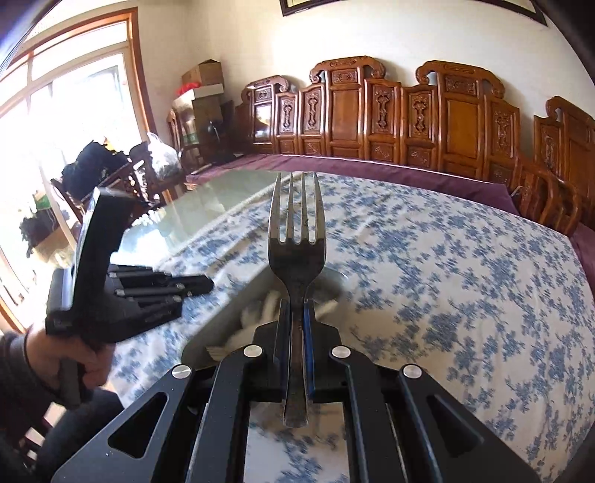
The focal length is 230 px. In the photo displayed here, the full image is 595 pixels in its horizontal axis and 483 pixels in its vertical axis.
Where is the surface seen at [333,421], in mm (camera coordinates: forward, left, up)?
(187, -38, -176)

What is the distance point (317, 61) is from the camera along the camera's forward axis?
1.150 m

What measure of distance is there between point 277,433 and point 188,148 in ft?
6.113

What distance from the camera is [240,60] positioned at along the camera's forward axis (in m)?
1.437

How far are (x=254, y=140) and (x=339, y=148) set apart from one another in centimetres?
79.8

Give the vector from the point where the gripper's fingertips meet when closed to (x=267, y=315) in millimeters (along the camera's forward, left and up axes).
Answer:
(157, 38, -46)

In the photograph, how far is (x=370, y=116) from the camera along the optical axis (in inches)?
44.31

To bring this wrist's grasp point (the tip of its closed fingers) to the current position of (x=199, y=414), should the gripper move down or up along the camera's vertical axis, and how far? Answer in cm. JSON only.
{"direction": "down", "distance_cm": 2.1}

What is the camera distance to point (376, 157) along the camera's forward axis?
121.2 centimetres

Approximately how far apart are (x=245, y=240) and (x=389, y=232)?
11.89 inches

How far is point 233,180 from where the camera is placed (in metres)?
0.872

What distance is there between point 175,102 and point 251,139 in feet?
2.847

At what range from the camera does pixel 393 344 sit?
0.814 ft

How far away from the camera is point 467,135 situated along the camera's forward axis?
32.43 inches

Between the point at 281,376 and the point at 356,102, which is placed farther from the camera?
the point at 356,102

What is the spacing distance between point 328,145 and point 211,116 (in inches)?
44.36

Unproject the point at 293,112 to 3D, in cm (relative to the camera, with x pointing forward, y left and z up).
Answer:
(142.9, 1.9, 99.1)

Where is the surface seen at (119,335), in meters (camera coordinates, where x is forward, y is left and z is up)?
(0.119, 0.126, -0.060)

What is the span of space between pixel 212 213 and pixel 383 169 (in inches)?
34.17

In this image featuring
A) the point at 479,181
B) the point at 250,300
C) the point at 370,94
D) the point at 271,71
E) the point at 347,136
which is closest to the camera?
the point at 250,300

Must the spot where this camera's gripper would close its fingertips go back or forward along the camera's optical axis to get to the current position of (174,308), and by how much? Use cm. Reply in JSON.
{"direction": "forward", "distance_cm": 3.2}

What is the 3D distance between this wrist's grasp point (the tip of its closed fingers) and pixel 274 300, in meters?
0.190

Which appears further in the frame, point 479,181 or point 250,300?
point 479,181

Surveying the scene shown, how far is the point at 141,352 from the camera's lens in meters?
0.274

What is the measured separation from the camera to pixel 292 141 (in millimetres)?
1523

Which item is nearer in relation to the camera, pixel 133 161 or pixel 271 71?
pixel 133 161

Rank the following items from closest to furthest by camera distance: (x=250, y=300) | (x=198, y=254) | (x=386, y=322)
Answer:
(x=386, y=322) < (x=250, y=300) < (x=198, y=254)
